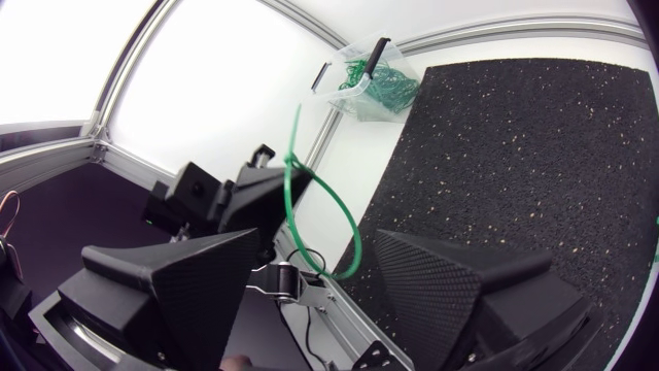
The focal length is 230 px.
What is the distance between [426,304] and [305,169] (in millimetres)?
128

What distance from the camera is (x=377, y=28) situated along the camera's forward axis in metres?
0.65

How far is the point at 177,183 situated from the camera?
19.3 cm

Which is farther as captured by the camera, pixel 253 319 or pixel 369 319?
pixel 253 319

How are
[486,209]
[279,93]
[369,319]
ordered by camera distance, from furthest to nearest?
[279,93] → [369,319] → [486,209]

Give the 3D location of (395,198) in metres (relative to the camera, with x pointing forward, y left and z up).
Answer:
(0.467, -0.157, -0.051)

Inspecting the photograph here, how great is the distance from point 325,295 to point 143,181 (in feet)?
2.10

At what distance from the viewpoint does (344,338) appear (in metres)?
0.38

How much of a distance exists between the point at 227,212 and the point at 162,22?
0.79m

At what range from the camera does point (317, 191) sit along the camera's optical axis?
77.3 cm

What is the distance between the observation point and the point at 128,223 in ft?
5.67

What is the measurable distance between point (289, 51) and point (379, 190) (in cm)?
58.6

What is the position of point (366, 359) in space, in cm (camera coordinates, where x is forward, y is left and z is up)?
(30.6, -8.0, -32.0)

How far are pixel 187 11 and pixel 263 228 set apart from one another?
81.4 cm

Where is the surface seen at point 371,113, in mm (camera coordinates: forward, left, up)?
(601, -137, 160)

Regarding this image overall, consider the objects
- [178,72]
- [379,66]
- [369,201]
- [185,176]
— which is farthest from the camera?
[178,72]

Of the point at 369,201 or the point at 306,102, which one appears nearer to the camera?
the point at 369,201

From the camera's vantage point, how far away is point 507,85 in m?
0.32

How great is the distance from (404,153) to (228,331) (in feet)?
1.62

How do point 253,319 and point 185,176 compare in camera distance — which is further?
point 253,319

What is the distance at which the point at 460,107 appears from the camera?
1.320 feet

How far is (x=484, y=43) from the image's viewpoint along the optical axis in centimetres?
39.7

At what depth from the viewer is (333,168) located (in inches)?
29.51
